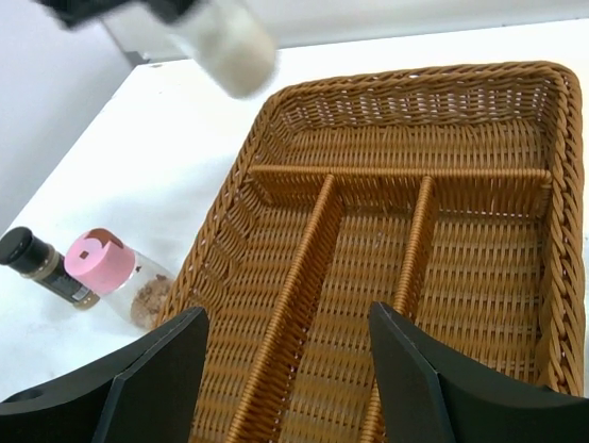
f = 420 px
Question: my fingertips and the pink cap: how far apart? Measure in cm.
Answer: 24.7 centimetres.

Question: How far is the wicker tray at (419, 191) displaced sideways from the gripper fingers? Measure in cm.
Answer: Right 10.5 centimetres.

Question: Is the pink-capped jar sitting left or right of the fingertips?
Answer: Left.

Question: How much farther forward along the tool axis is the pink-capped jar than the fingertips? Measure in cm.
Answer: 13.6 centimetres.

